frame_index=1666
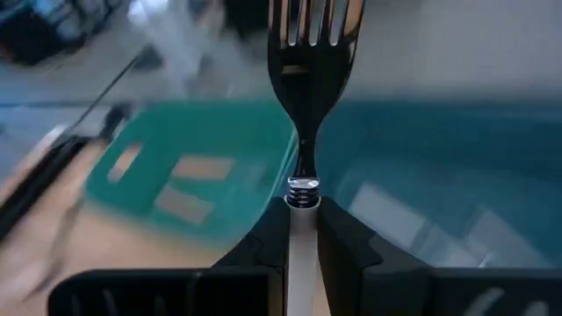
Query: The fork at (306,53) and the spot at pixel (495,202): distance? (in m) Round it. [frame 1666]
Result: 0.33 meters.
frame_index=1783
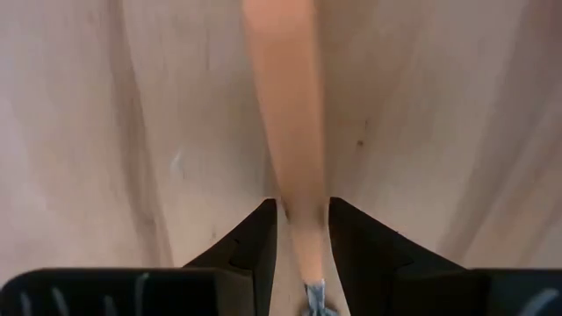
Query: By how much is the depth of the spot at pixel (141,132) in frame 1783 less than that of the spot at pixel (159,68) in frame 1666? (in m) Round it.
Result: 2.51 meters.
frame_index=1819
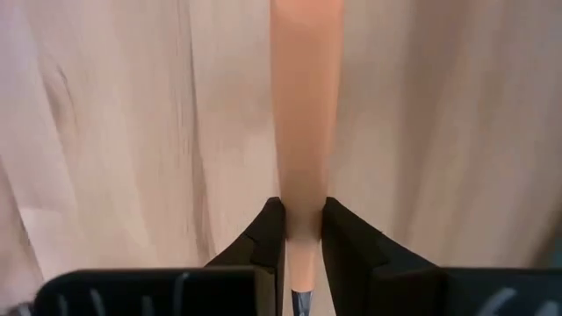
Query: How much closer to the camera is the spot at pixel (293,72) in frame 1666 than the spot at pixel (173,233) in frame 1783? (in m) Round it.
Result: 0.04 meters.
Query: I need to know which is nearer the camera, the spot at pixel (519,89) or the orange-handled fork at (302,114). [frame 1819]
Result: The orange-handled fork at (302,114).
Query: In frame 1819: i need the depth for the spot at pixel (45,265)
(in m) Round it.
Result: 0.22 meters.
